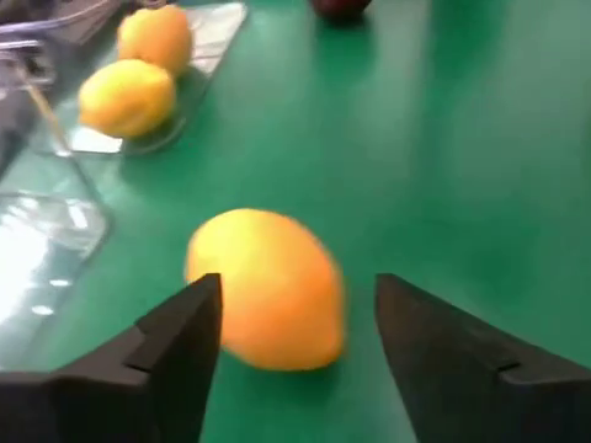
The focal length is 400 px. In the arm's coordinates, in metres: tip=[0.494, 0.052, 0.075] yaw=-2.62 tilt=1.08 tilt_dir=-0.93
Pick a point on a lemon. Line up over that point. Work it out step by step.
Lemon: pixel (267, 289)
Where the gripper would land: (326, 365)
Gap right in the picture ≈ -0.016 m
Gap up in the picture ≈ 0.021 m
Picture right, in the arm's axes = (cos(yaw), sin(yaw)) = (cos(-2.62), sin(-2.62)) = (-0.867, -0.498)
Picture up, in the arm's axes = (-sin(yaw), cos(yaw)) = (0.498, -0.867)
Move = gap right × picture right + gap up × picture up = -0.016 × (-0.867, -0.498) + 0.021 × (0.498, -0.867) = (0.024, -0.010) m
Goal = tip + move = (0.494, 0.052) + (0.024, -0.010) = (0.518, 0.042) m
Length of the move = √(0.024² + (-0.010)²) = 0.026 m
Lined up already (within 0.02 m)? 0.026 ≥ 0.02, so no
